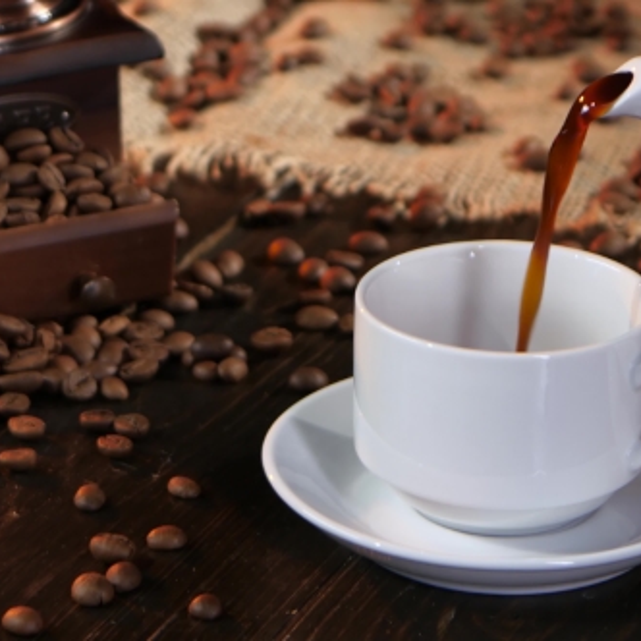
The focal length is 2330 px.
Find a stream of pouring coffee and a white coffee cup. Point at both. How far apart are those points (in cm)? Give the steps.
Stream of pouring coffee: at (558, 186), depth: about 70.3 cm
White coffee cup: at (504, 396), depth: about 63.9 cm
Offset in the image plane: about 6.5 cm
Depth offset = 70.3 - 63.9 = 6.4 cm
Total distance = sqrt(offset in the image plane^2 + depth offset^2) = sqrt(6.5^2 + 6.4^2) = 9.1 cm
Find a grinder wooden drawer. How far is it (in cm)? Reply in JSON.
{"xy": [76, 263], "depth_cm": 84.2}
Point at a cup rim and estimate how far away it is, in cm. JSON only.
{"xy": [489, 352], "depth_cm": 64.9}
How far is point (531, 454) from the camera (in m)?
0.646
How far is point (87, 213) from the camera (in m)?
0.844
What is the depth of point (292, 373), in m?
0.816
